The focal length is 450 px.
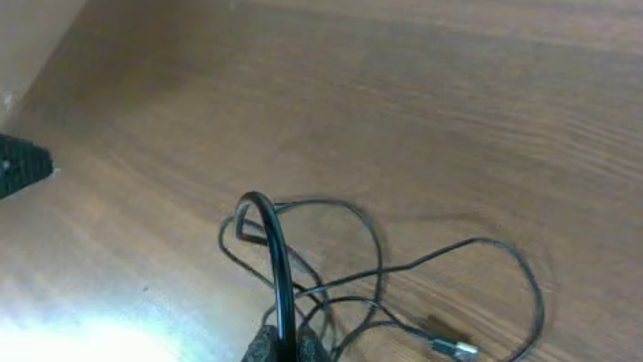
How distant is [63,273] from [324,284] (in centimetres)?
36.0

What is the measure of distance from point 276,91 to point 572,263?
1.107ft

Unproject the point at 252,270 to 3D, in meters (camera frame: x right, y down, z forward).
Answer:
(-0.067, 0.087, 0.428)

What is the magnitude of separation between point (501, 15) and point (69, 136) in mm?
603

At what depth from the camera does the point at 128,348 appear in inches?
17.76

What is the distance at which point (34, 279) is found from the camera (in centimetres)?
55.6

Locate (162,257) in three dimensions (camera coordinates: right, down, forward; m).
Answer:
(-0.177, 0.084, 0.482)

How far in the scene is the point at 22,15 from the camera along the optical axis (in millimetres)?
728

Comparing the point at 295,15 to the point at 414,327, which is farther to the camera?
the point at 295,15

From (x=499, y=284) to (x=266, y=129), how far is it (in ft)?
0.926

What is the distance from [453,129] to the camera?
15.89 inches

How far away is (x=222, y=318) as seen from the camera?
0.421 meters

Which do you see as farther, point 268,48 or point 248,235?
point 268,48

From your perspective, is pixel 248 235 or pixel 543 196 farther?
pixel 248 235

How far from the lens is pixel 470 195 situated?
373 mm

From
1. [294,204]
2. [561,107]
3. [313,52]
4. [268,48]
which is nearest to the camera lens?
[561,107]

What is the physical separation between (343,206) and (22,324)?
0.442m

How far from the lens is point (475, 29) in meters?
0.435

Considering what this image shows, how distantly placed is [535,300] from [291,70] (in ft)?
1.118

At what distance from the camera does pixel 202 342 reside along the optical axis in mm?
419

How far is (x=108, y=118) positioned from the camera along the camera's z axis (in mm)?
628

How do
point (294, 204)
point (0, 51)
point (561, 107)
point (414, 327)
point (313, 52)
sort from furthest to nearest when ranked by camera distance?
point (0, 51) → point (313, 52) → point (294, 204) → point (561, 107) → point (414, 327)

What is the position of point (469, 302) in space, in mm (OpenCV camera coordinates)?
(111, 92, 341)
